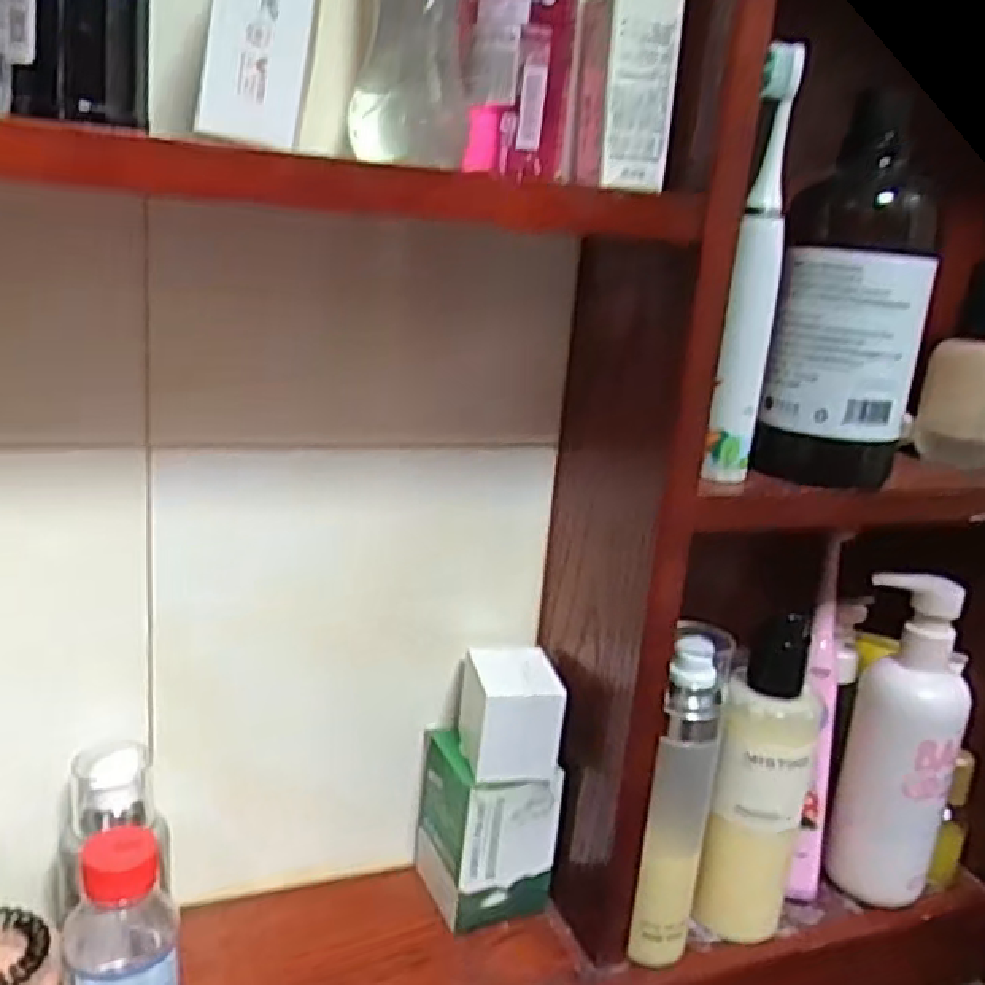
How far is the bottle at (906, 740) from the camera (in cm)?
53.0
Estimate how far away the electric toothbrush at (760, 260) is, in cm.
41.6
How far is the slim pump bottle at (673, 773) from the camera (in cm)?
46.3
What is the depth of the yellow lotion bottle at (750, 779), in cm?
48.7
